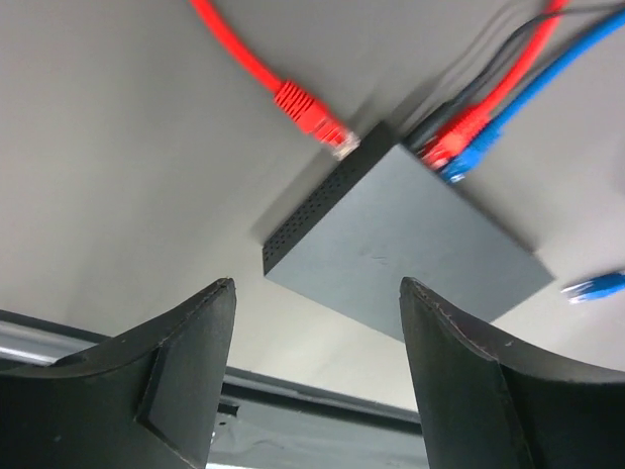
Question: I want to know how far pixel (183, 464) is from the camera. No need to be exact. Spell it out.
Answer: ten centimetres

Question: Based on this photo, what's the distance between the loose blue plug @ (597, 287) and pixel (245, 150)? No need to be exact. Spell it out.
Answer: twenty-eight centimetres

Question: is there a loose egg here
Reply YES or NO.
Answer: NO

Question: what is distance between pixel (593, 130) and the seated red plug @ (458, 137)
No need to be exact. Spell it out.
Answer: nine centimetres

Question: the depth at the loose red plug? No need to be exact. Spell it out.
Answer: seventeen centimetres

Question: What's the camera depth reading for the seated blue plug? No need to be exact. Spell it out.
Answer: twenty centimetres

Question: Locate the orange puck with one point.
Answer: no orange puck in view

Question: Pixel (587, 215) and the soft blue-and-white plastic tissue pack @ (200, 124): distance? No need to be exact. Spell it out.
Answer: no soft blue-and-white plastic tissue pack in this image

